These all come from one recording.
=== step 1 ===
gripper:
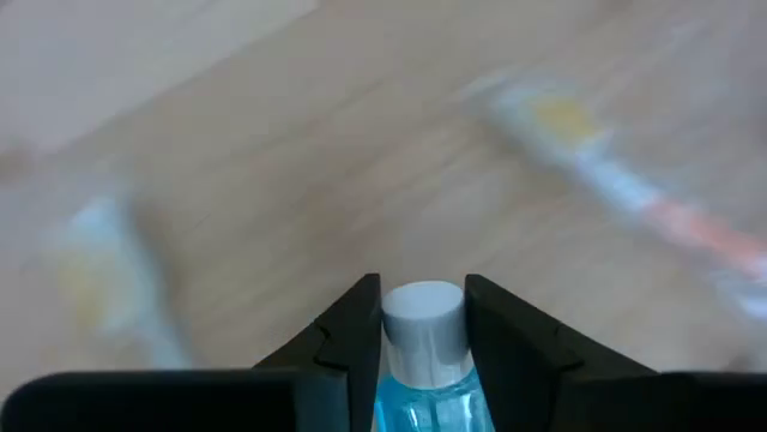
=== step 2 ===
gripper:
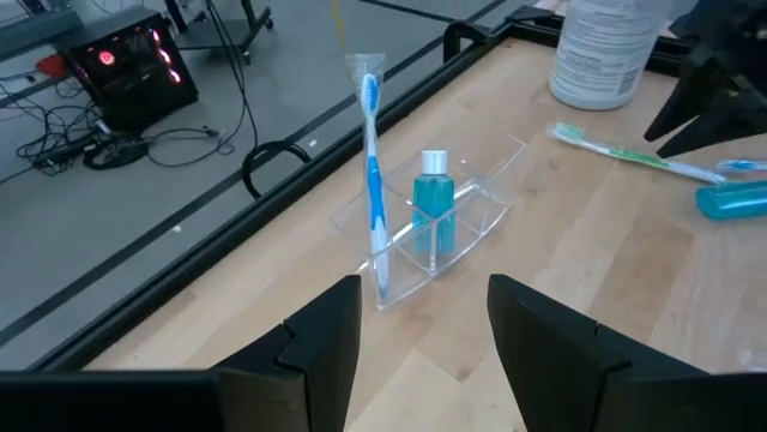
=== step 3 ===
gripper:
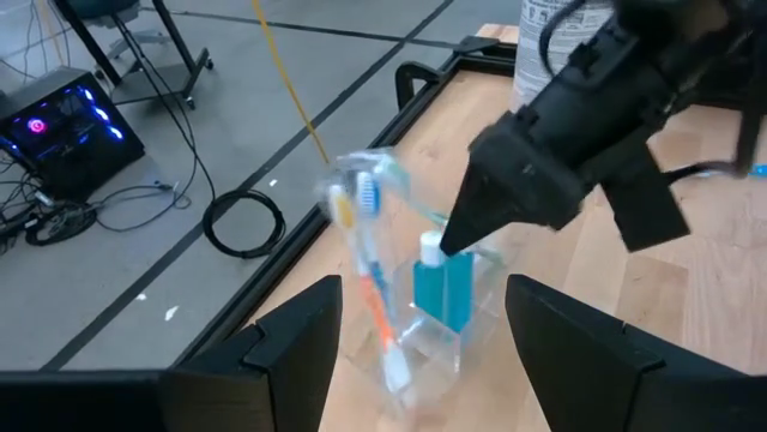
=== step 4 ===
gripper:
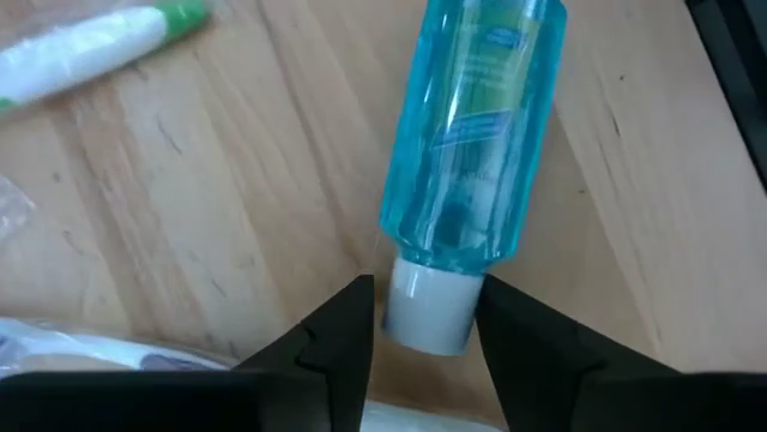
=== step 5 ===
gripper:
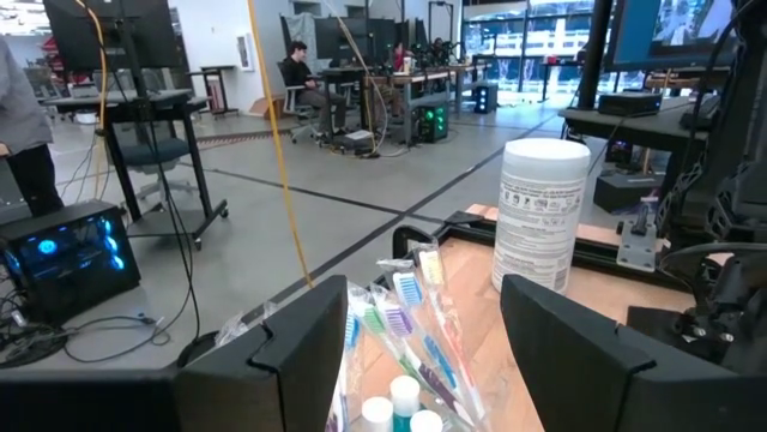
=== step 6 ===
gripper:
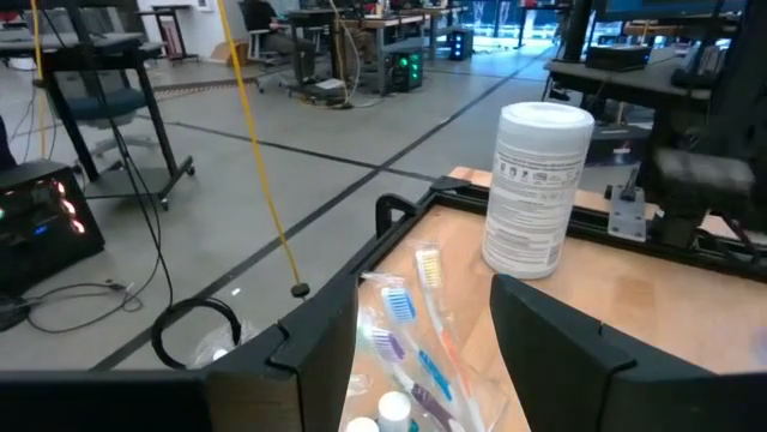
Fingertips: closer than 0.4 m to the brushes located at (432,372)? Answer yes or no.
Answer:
yes
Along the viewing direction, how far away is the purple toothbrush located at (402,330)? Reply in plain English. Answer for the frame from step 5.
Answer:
The depth of the purple toothbrush located at (402,330) is 0.281 m.
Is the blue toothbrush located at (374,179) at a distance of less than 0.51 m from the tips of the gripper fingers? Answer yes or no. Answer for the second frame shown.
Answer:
yes
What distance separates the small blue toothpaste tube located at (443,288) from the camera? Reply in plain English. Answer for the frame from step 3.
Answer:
The distance from the camera to the small blue toothpaste tube located at (443,288) comes out to 0.285 m.
